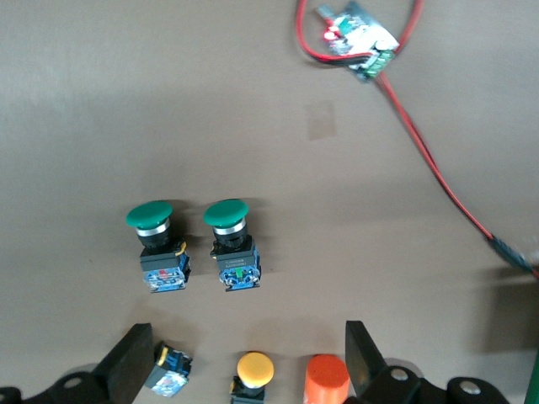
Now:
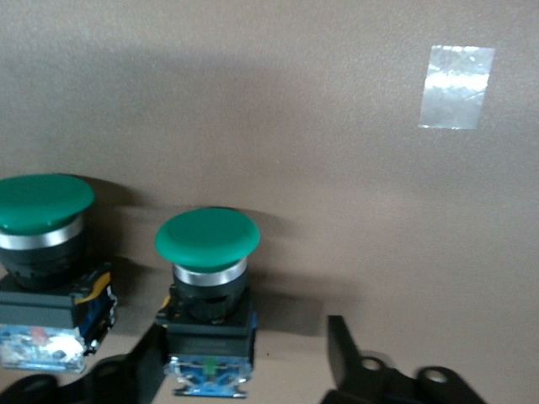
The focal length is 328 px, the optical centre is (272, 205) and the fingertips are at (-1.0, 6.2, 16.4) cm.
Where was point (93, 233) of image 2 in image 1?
[174, 226]
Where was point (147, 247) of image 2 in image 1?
[199, 227]
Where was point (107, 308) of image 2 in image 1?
[187, 260]
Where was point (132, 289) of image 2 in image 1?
[196, 249]
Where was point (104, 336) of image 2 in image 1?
[188, 275]
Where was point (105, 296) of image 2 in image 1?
[185, 255]
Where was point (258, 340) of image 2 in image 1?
[263, 263]
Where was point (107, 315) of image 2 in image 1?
[187, 264]
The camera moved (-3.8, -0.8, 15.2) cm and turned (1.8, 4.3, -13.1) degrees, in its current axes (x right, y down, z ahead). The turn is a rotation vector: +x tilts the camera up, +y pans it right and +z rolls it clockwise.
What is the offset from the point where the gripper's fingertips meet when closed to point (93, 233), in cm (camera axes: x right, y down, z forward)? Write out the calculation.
Match in image 1: (174, 226)
Lens distortion: small
Corrected for the turn = (174, 226) rotated by (-1.8, -4.3, 13.1) degrees = (143, 211)
Shift in x = 143 - 93 = 50 px
Pixels from centre = 143 - 272 = -129 px
Depth = (focal length × move right - pixels from centre × move ahead) / shift = (328 × (-3.8) - (-129) × 15.2) / 50 = (-1246.4 - (-1960.8)) / 50 = 714.4 / 50 = 14.3 cm
Right of the camera = (x - centre x) × depth / focal length = (93 - 272) × 14.3 / 328 = -7.8 cm
Down from the camera = (y - centre y) × depth / focal length = (233 - 205) × 14.3 / 328 = 1.2 cm
From the fingertips = (right, down, depth) - fingertips = (-7.8, 1.2, 14.3) - (-1.0, 6.2, 16.4) = (-6.8, -5.0, -2.1) cm
Between the fingers? no
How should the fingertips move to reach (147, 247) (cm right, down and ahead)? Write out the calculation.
Match in image 1: (199, 227)
Lens distortion: small
Corrected for the turn = (199, 227) rotated by (-1.8, -4.3, 13.1) degrees = (168, 217)
Shift in y = 217 - 247 = -30 px
Pixels from centre = 217 - 205 = 12 px
Depth = (focal length × move down - pixels from centre × move ahead) / shift = (328 × (-0.8) - 12 × 15.2) / (-30) = (-262.4 - 182.4) / (-30) = -444.8 / (-30) = 14.8 cm
Right of the camera = (x - centre x) × depth / focal length = (147 - 272) × 14.8 / 328 = -5.6 cm
Down from the camera = (y - centre y) × depth / focal length = (247 - 205) × 14.8 / 328 = 1.9 cm
From the fingertips = (right, down, depth) - fingertips = (-5.6, 1.9, 14.8) - (-1.0, 6.2, 16.4) = (-4.6, -4.3, -1.6) cm
Between the fingers? no
